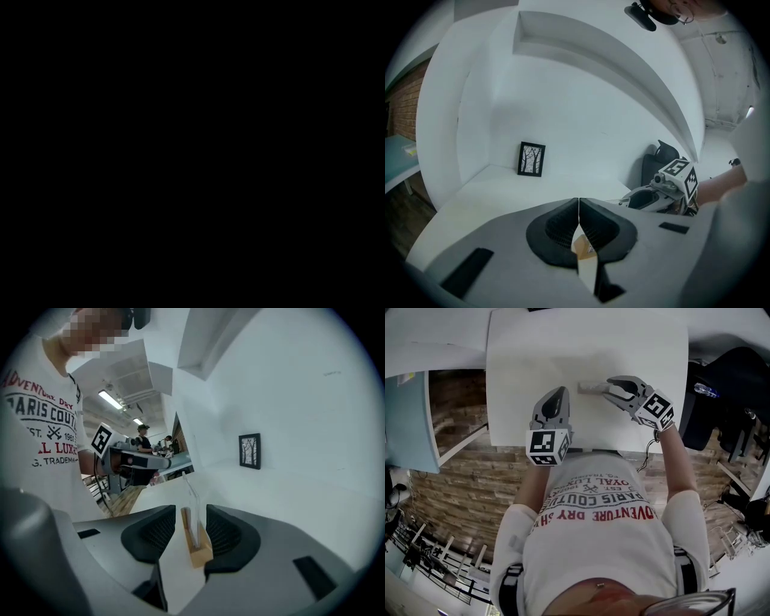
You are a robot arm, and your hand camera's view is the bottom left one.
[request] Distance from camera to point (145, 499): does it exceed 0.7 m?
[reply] nope
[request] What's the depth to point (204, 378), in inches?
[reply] Somewhere near 19.2 in.
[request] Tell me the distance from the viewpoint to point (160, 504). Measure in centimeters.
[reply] Roughly 31.6 cm.
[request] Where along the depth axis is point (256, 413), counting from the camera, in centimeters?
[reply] The camera is 28.9 cm from point (256, 413).
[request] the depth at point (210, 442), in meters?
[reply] Depth: 0.560 m.
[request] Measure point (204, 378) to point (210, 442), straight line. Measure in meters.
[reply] Just about 0.443 m.
